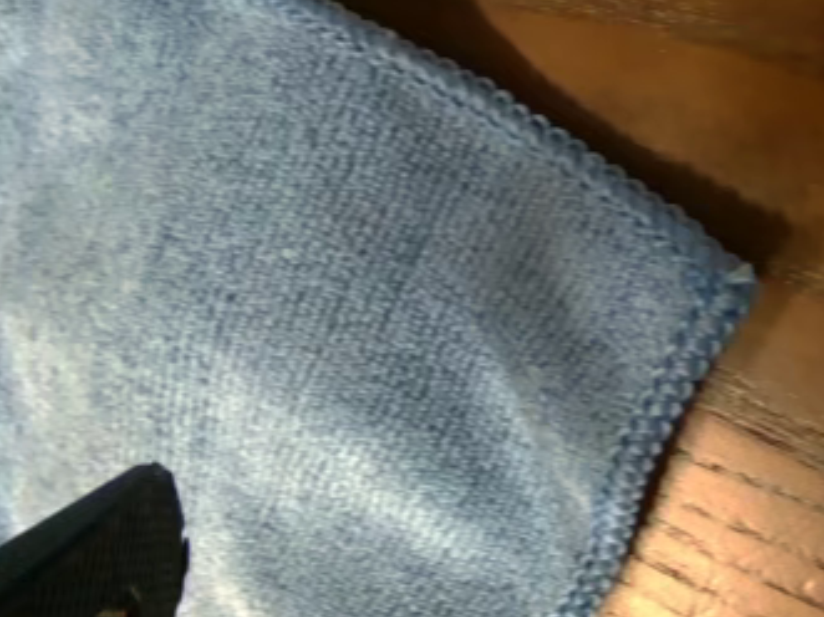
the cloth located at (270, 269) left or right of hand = Left.
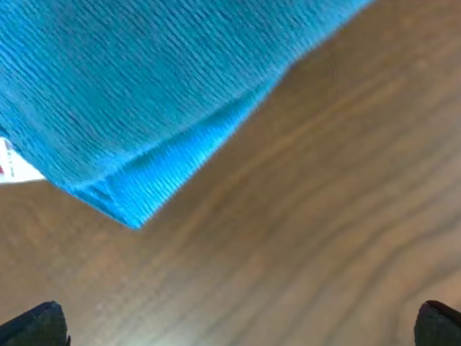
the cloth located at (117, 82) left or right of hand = Left.
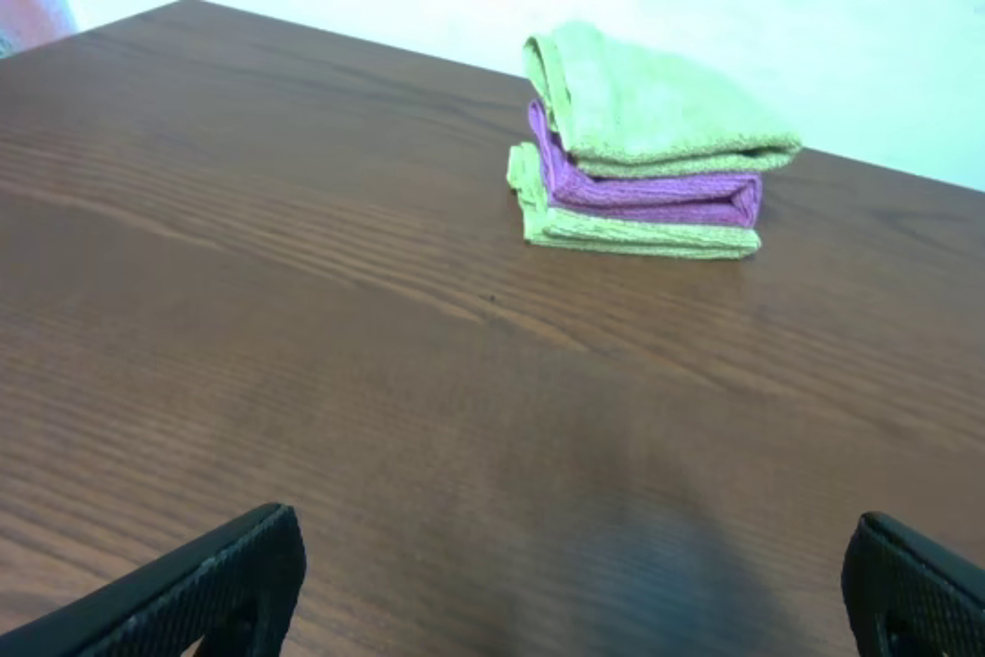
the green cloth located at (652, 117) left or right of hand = Right.
